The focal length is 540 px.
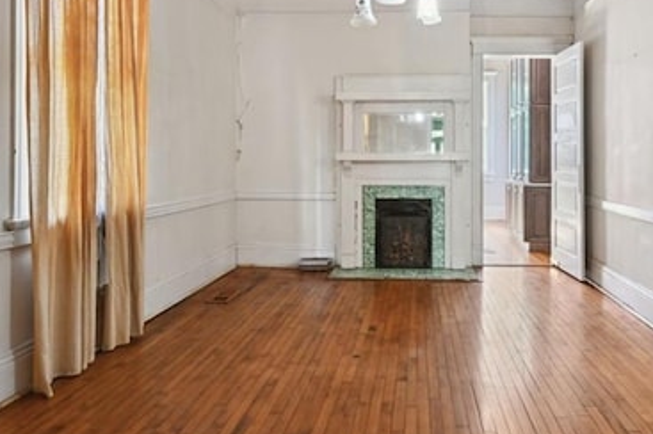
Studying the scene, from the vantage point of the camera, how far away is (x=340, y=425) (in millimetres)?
2508

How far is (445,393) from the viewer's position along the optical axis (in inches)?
109

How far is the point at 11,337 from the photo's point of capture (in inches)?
114

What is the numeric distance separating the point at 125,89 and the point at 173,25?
1.14 metres

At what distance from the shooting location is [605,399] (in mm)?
2615

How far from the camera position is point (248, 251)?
6076 millimetres

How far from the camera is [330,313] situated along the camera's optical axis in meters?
4.25

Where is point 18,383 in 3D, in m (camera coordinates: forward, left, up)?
(2.97, 1.47, -0.79)

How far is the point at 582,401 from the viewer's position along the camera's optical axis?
261cm

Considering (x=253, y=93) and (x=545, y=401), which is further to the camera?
(x=253, y=93)

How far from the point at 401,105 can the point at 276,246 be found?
204cm

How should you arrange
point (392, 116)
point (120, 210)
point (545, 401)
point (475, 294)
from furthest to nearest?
1. point (392, 116)
2. point (475, 294)
3. point (120, 210)
4. point (545, 401)

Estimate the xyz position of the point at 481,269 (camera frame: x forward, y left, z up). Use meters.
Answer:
(5.65, -1.67, -0.55)

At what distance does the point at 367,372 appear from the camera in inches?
121

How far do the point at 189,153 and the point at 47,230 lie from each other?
2.07 m

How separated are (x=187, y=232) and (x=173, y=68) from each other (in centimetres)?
139

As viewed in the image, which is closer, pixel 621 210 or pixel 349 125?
pixel 621 210

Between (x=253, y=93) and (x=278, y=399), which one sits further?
(x=253, y=93)

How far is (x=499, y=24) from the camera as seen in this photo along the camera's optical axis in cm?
547

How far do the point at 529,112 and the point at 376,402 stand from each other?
5533mm

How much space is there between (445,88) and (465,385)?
11.3 ft

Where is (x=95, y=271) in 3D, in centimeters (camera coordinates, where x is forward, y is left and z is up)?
(325, 127, -28)

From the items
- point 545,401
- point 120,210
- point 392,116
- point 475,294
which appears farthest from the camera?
point 392,116
